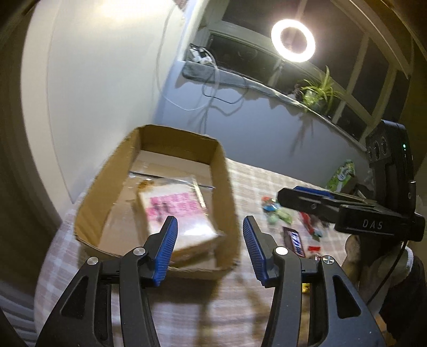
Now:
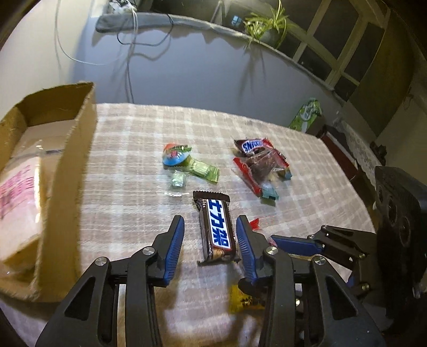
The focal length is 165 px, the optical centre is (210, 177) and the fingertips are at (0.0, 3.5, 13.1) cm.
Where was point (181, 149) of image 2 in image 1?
[273, 201]
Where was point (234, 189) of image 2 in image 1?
[299, 229]
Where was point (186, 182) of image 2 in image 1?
[276, 221]
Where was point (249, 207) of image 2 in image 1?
[306, 240]
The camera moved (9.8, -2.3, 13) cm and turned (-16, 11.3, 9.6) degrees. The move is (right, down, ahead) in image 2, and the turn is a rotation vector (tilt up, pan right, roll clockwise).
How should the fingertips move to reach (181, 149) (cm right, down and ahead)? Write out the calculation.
Match in image 1: (273, 201)
Lens distortion: too large to triangulate
Depth: about 18.8 cm
Right of the camera = (x - centre x) * depth / focal length = (181 - 210) * 18.8 / 165 = -3.3 cm
Down from the camera = (y - centre y) * depth / focal length = (149 - 177) * 18.8 / 165 = -3.2 cm
Offset = (right, down, depth) - fingertips = (-3.3, -3.2, 18.8) - (0.0, 3.5, 13.1) = (-3.3, -6.7, 5.7) cm
Between the fingers? no
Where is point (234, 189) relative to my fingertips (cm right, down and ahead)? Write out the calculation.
Match in image 1: (299, 229)
Lens distortion: too large to triangulate
Depth: about 20.6 cm
Right of the camera = (x - centre x) * depth / focal length = (234 - 210) * 20.6 / 165 = 3.0 cm
Down from the camera = (y - centre y) * depth / focal length = (189 - 177) * 20.6 / 165 = 1.5 cm
Offset = (right, down, depth) - fingertips = (3.0, 1.5, 20.6) - (0.0, 3.5, 13.1) = (3.0, -2.0, 7.5) cm
Between the fingers? no
